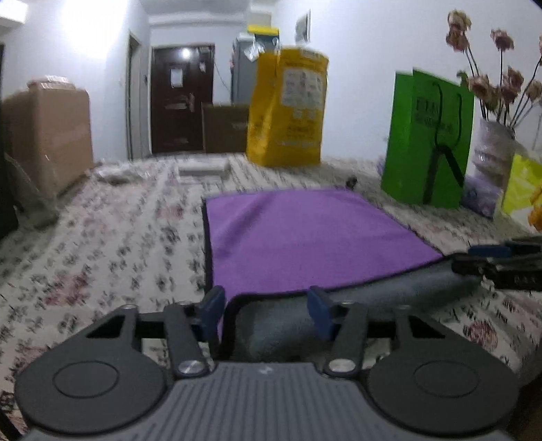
> Compute the norm of the vector from the purple towel located at (303, 236) to the spot at (136, 76). Answer in centimetres. Write 'null' for anything that's not in the picture.
437.8 cm
> Could you work out the distance between the spot at (317, 254) and the spot at (164, 68) (centimetres)?
496.8 cm
> Where in the image can you see a yellow bag? Write 'null' for anything that's not in the picture.
(290, 105)
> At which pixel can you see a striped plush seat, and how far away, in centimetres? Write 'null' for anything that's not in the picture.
null
